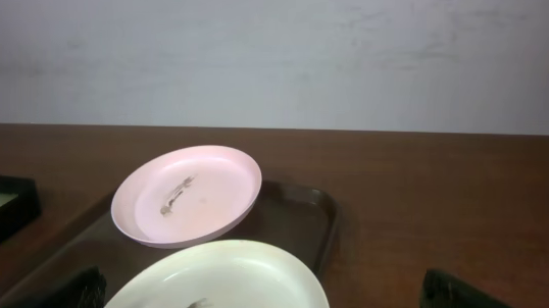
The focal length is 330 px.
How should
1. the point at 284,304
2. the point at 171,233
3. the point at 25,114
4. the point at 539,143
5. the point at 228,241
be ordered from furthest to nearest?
1. the point at 25,114
2. the point at 539,143
3. the point at 171,233
4. the point at 228,241
5. the point at 284,304

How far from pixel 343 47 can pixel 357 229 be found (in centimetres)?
32.0

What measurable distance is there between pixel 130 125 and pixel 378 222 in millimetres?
564

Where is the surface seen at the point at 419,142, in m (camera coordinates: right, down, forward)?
(0.241, -0.019, 0.561)

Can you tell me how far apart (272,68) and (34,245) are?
446mm

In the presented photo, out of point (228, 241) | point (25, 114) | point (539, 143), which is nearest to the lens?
point (228, 241)

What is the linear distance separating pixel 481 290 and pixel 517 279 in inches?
1.55

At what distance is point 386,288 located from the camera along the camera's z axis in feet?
0.993

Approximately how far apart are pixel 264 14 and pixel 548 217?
482 millimetres

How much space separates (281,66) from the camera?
1.954ft

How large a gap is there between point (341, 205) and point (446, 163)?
191mm

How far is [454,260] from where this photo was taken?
1.075ft

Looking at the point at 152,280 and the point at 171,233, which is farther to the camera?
the point at 171,233

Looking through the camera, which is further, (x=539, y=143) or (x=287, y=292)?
(x=539, y=143)

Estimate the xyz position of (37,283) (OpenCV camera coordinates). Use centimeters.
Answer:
(-24.3, 13.2, 32.3)

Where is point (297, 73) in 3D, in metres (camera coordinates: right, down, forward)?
(0.040, -0.142, 0.595)

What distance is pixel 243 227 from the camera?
38.9 centimetres

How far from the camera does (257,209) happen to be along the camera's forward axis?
1.375 feet

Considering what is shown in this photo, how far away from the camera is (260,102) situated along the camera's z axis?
634 mm

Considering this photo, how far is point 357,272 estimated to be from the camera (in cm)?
32.1

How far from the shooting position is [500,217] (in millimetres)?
382

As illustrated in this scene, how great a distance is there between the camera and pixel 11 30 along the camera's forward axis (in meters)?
0.672
